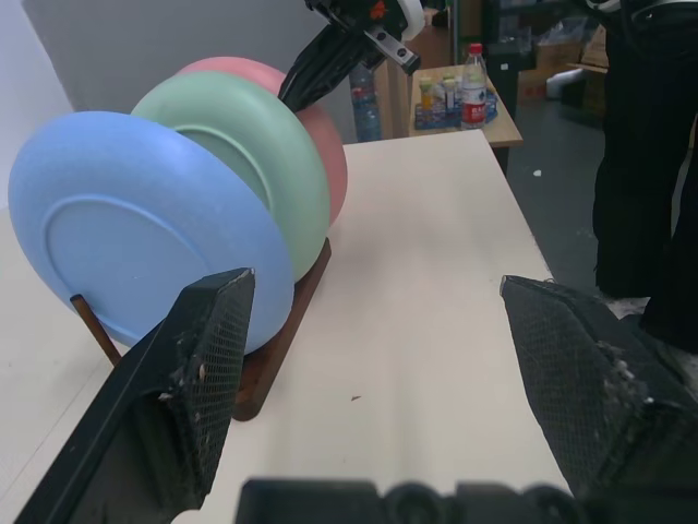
camera-to-point (431, 364) distance: 12.0in.
farther target (point (284, 81), point (264, 116)): Point (284, 81).
range to point (261, 444): 10.7in.
depth to point (161, 190): 7.4in.
3D distance between point (284, 81) and point (161, 190): 6.1in.
point (101, 206) camera depth: 7.8in.
